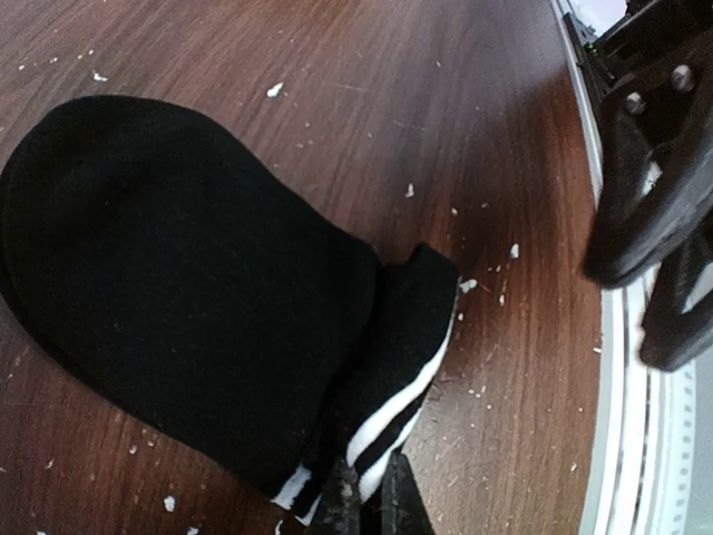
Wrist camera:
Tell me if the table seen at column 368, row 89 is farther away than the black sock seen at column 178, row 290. Yes
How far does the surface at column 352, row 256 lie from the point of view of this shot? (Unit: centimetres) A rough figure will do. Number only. 11
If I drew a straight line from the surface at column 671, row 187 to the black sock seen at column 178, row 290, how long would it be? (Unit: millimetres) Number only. 118
